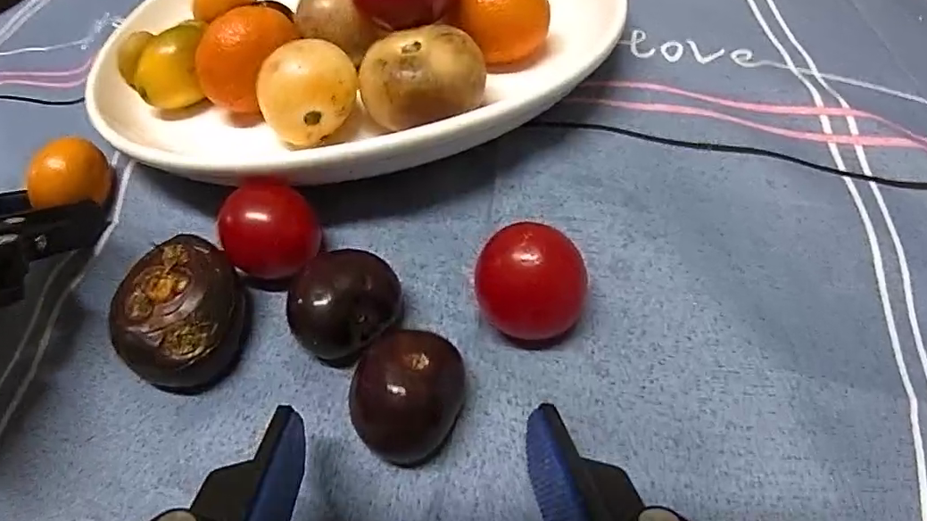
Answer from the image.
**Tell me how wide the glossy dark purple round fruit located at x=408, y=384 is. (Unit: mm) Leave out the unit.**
26

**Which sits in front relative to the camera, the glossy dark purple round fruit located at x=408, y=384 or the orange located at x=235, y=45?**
glossy dark purple round fruit

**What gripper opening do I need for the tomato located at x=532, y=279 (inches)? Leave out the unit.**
1.1

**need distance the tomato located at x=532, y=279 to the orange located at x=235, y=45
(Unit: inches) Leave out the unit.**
5.6

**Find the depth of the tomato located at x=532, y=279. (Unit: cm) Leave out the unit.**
13.2

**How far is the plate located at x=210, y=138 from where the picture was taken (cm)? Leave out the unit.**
21.3

